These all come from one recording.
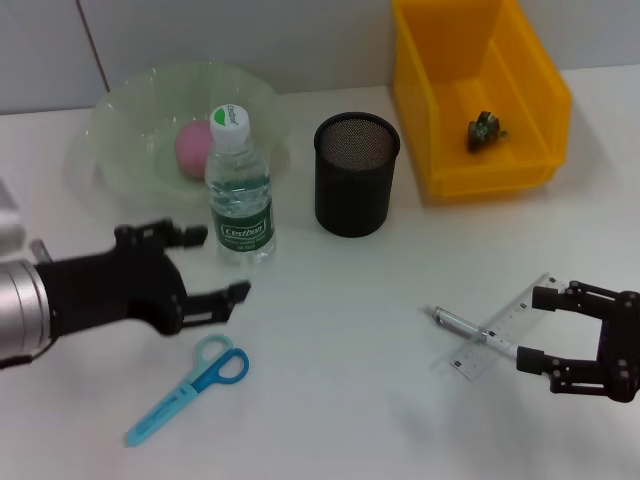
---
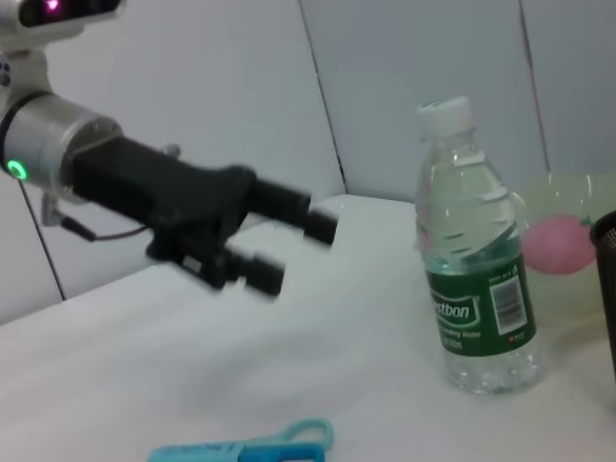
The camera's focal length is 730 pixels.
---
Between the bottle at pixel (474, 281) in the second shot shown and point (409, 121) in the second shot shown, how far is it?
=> Roughly 18.6 inches in a straight line.
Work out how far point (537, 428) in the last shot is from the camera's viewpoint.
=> Around 16.1 inches.
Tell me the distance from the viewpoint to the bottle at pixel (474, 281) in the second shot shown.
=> Roughly 16.9 inches from the viewpoint.
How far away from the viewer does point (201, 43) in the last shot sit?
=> The depth is 36.7 inches.
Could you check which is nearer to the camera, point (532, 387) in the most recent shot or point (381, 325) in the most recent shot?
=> That's point (532, 387) in the most recent shot.
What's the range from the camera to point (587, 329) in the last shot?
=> Approximately 19.7 inches.
